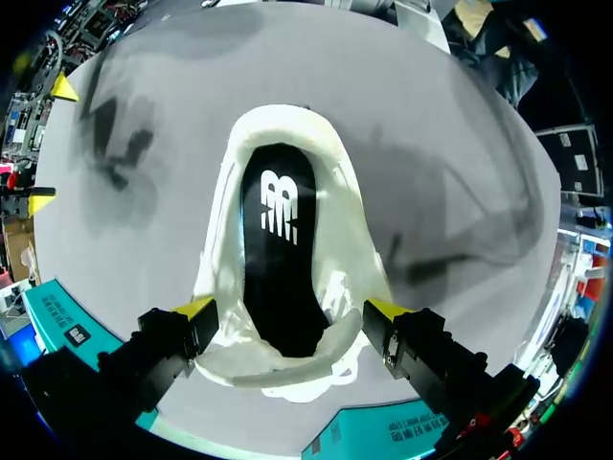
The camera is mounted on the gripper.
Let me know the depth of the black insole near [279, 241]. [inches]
The camera is 6.4 inches from the black insole near [279, 241].
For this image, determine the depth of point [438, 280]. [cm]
Looks like 20.8 centimetres.
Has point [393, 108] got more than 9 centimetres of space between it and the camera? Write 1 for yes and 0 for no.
1
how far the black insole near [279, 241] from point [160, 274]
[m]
approx 0.171 metres
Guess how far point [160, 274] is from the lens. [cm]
20.6 centimetres or so.
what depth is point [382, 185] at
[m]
Close to 0.193 metres.
